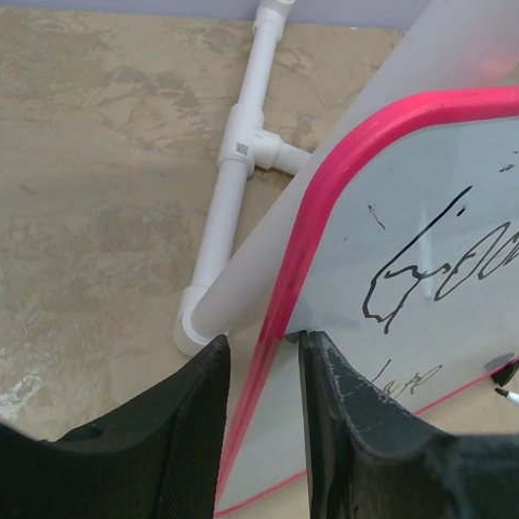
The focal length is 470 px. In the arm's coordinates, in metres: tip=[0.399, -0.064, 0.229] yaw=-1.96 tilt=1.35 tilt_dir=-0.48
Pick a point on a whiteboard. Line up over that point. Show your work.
Whiteboard: at (497, 199)
Going straight down, the gripper lands at: (272, 339)
Offset right in the image ≈ 0.059 m
Offset up in the image ≈ 0.039 m
Image right, in the arm's axes = (cos(yaw), sin(yaw)) = (cos(-1.96), sin(-1.96)) = (-0.379, -0.925)
Image up, in the arm's axes = (-sin(yaw), cos(yaw)) = (0.925, -0.379)
Move = offset right × image right + offset up × image up = 0.059 × (-0.379, -0.925) + 0.039 × (0.925, -0.379) = (0.014, -0.069) m
New position = tip + move = (0.399, -0.064) + (0.014, -0.069) = (0.413, -0.133) m
Length of the move = √(0.014² + (-0.069)²) = 0.070 m
Lined up before moving (within 0.02 m)? 0.070 ≥ 0.02, so no
